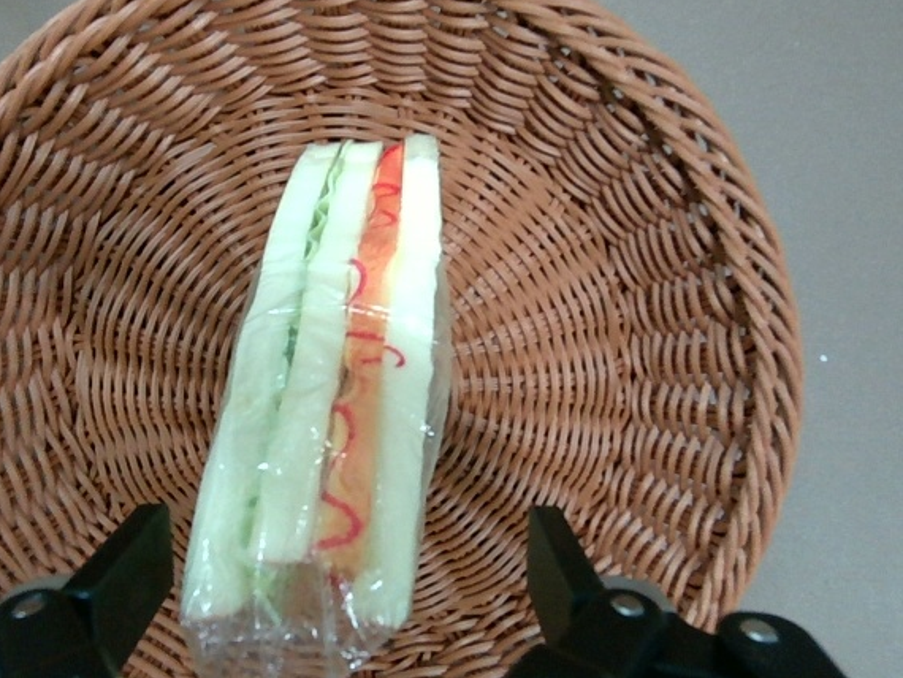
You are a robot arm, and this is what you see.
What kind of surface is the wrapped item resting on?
A woven wicker basket

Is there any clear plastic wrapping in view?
Yes, there is clear plastic wrapping around the food.

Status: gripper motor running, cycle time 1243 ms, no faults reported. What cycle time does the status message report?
The reported cycle time is 1243 ms.

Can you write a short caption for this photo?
A plastic-wrapped sandwich lies in a round brown basket between two black gripper fingers.

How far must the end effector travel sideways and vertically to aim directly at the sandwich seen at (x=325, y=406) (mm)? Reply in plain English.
Shift 5 millimetres left and 35 millimetres up.

